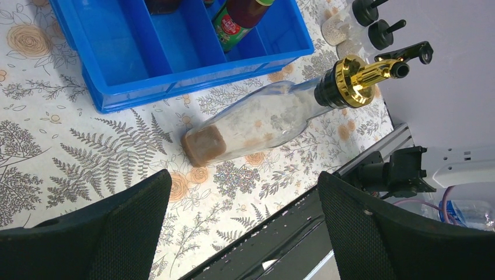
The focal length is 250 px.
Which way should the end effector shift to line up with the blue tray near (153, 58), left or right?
left

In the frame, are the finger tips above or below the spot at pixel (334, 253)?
above

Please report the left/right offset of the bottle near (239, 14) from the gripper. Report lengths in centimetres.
1.0 centimetres to the left

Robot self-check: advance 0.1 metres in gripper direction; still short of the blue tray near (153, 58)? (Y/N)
Y

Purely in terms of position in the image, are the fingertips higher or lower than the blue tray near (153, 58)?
lower

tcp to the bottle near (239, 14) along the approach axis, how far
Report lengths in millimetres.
263 millimetres

